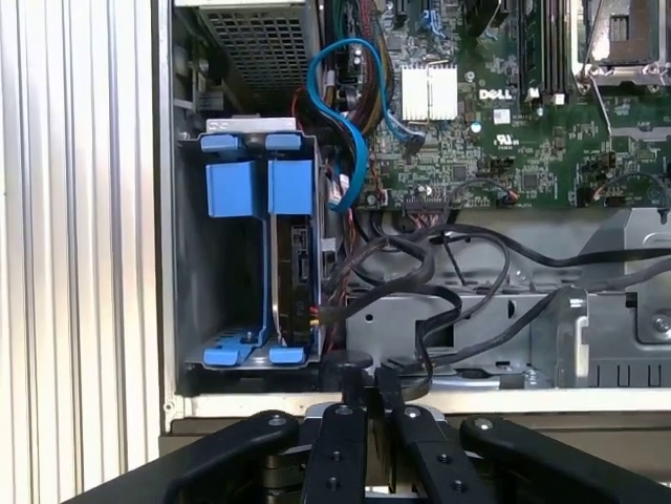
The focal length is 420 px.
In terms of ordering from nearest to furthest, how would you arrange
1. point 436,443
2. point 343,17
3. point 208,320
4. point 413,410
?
point 436,443, point 413,410, point 208,320, point 343,17

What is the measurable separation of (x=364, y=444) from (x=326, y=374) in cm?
10.7

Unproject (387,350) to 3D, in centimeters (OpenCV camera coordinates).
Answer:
(3.2, 5.8, 25.8)

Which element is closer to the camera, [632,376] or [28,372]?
[632,376]

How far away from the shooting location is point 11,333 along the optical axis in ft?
1.21

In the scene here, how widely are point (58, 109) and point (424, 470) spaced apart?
41.8 cm

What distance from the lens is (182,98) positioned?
211 mm

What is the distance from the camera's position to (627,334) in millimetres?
255

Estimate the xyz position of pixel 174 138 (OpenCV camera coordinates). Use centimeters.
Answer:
(-7.8, -5.7, 19.8)

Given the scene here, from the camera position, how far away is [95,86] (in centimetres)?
35.9

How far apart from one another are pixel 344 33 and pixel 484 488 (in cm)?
31.0

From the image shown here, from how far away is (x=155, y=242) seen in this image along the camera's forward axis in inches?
7.63

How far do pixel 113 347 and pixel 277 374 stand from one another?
0.24 metres

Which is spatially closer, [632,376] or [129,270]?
[632,376]

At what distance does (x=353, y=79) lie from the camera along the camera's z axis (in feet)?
1.07

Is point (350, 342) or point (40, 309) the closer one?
point (350, 342)

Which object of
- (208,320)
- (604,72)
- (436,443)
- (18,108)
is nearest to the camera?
(436,443)

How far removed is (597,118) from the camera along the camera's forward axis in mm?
331

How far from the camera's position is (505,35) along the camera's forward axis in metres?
0.33

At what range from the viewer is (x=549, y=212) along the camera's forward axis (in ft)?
1.13

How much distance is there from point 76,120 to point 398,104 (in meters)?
0.28

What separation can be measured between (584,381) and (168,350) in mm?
197

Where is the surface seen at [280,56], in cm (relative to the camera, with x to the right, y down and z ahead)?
(-3.3, -11.8, 24.3)
